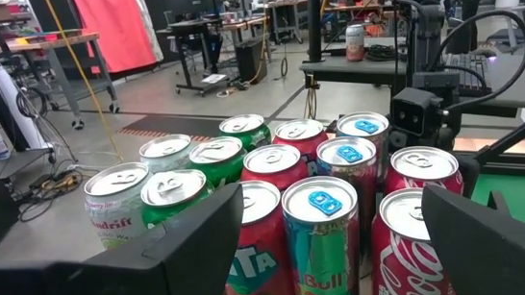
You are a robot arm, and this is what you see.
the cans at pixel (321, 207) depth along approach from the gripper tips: 8 centimetres
